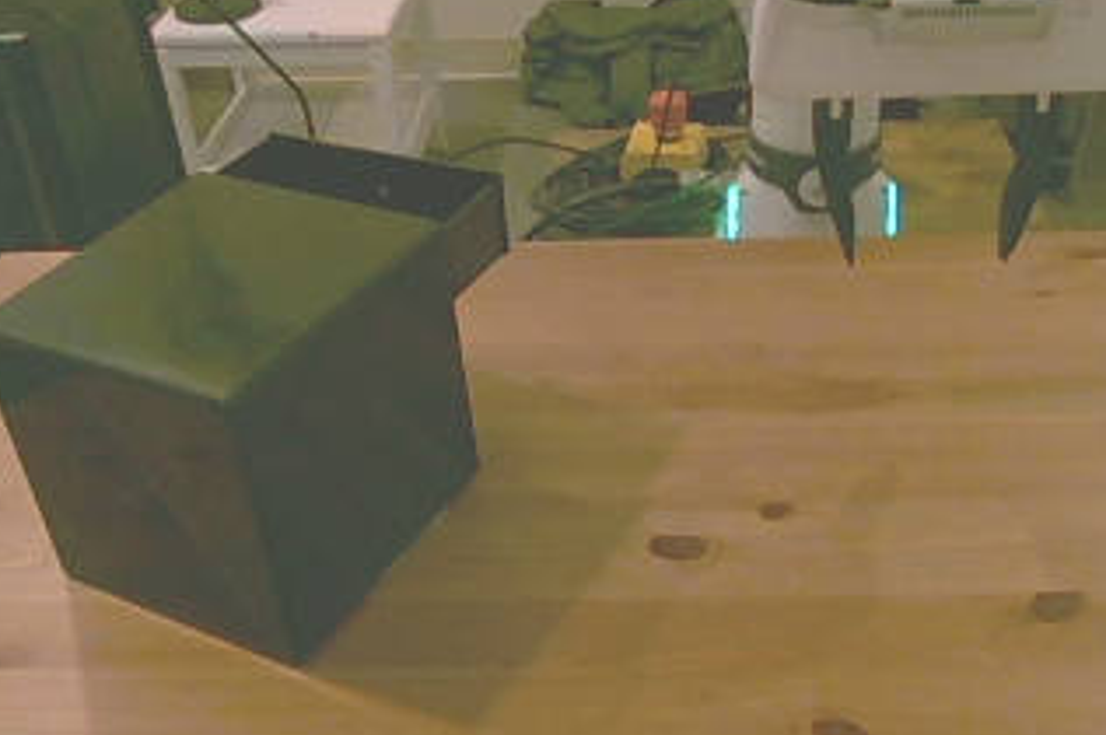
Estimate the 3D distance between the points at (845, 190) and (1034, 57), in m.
0.12
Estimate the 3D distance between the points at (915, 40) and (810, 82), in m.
0.06
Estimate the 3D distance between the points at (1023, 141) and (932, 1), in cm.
9.2
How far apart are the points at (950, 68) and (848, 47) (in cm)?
5.3
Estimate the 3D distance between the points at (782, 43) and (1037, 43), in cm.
12.8
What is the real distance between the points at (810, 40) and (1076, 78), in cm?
13.6
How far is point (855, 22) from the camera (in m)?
0.70
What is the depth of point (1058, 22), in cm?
68.6
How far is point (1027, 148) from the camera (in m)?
0.72
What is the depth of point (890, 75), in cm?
70.4
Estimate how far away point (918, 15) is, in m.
0.69
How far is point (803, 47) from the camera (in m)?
0.70
